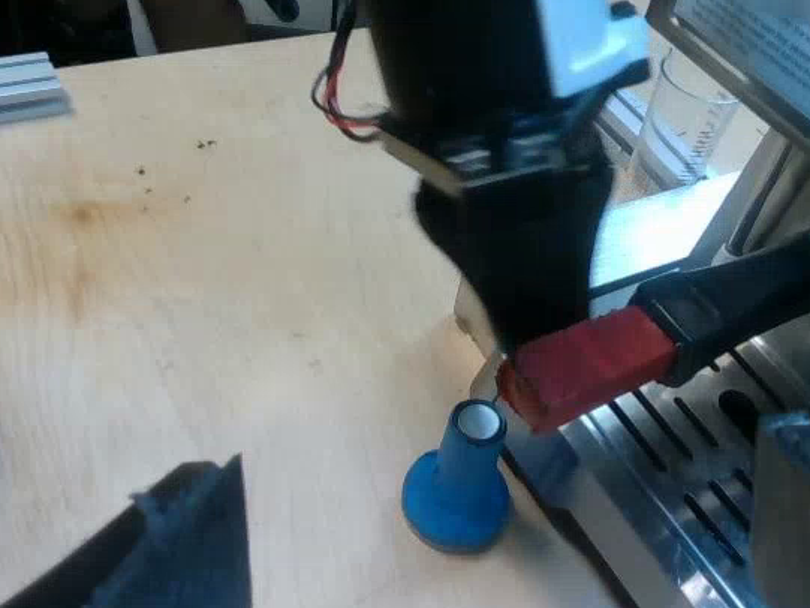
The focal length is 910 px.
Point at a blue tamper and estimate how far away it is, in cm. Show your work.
Location: (460, 484)
Opposite edges: (406, 476), (503, 476)
Size in pixels = 503 − 406 = 97 px
Actual size ≈ 4.6 cm
Distance from the camera = focal length × actual size / size in pixels = 910 × 4.6 / 97 = 43.2 cm
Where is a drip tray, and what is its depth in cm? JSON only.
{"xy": [692, 447], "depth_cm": 41.3}
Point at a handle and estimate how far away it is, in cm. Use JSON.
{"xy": [767, 289], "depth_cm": 27.8}
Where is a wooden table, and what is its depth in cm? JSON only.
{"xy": [213, 252], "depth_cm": 51.8}
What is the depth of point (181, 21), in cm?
105.7
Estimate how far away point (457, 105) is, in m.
0.22
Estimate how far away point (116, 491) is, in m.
0.41
